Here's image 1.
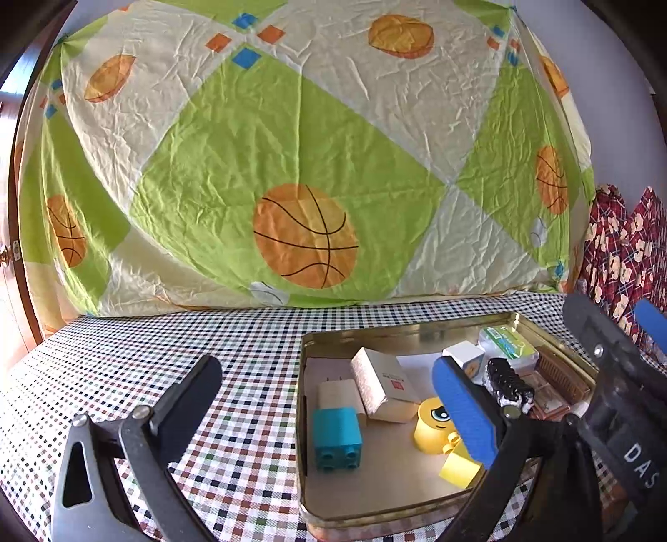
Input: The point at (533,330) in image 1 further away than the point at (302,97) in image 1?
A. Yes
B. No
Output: B.
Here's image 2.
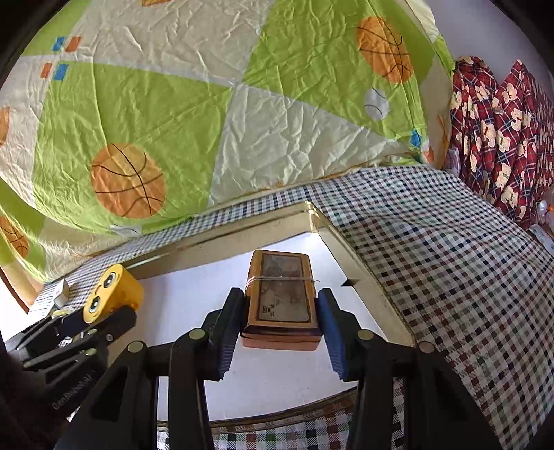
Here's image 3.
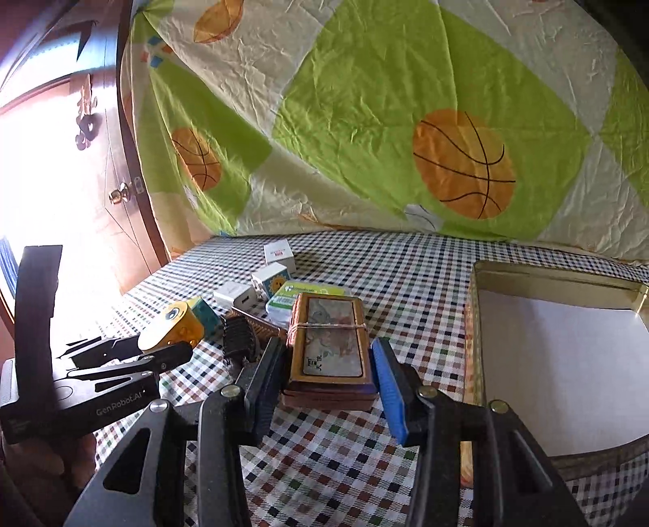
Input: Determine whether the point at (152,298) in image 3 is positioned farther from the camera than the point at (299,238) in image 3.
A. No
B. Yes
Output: A.
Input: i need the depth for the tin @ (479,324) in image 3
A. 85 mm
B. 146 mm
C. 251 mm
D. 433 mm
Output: B.
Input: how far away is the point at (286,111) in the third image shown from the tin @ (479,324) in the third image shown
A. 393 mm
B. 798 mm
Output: A.
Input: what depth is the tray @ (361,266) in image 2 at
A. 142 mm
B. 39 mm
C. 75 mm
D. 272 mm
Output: A.
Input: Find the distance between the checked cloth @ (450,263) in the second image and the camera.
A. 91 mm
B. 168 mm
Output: B.
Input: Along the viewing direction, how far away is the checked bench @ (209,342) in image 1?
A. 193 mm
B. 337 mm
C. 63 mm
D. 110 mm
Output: B.
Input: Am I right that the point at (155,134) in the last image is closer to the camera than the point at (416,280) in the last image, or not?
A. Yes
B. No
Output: B.
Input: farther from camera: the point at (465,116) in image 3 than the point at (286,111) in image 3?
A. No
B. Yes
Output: A.
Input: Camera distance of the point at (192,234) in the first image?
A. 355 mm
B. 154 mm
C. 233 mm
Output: A.
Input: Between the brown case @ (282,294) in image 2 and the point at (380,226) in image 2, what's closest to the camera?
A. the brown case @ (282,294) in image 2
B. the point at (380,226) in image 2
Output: A.
